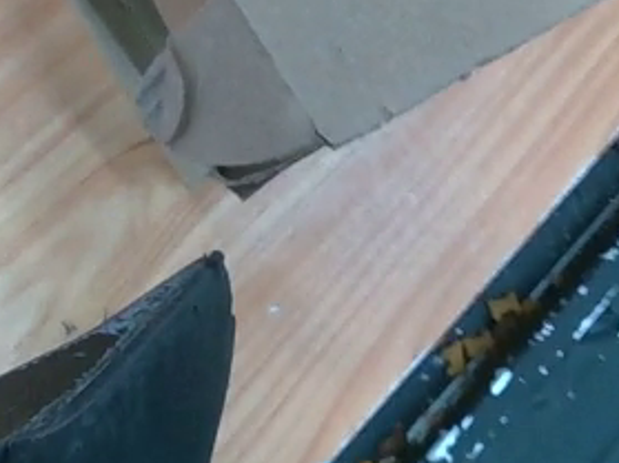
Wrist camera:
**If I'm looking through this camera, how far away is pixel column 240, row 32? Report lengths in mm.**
146 millimeters

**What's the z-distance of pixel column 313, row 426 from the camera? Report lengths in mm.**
249 millimeters

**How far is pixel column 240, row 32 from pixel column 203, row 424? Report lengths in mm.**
57 millimeters

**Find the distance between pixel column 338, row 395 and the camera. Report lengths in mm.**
250 millimeters

